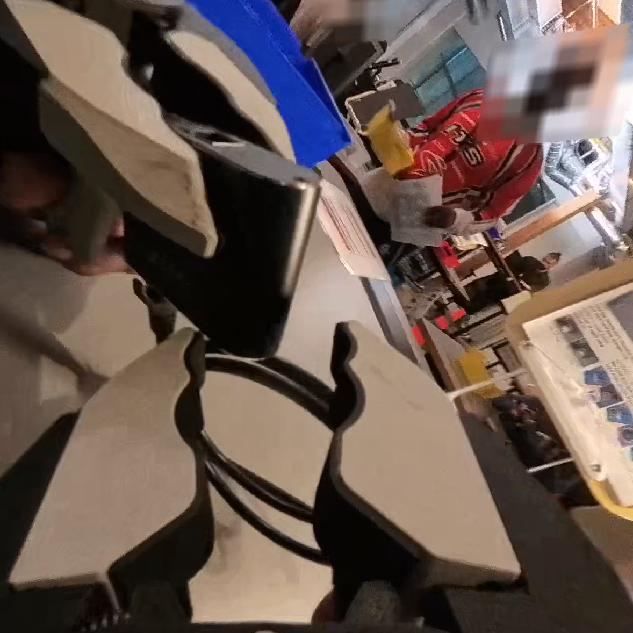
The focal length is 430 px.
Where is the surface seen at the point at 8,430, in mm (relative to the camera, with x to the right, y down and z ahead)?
(-122, 46, 155)

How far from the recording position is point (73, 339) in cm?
20.3

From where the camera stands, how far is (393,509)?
70 mm

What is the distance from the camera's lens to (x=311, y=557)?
9.04 inches

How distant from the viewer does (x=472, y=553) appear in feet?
0.212

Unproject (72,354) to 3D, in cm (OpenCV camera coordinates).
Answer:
(-12.0, 2.0, 19.9)

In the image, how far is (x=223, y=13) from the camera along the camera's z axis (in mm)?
462

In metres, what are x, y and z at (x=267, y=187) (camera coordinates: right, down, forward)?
(-0.012, -0.029, 0.104)

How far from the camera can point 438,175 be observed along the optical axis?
7.513 feet

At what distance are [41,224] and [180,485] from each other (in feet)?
0.690

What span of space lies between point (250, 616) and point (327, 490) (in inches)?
7.11

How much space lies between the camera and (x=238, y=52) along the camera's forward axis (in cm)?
17.7

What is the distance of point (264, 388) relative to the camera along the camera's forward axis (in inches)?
12.82

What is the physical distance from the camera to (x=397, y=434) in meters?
0.087
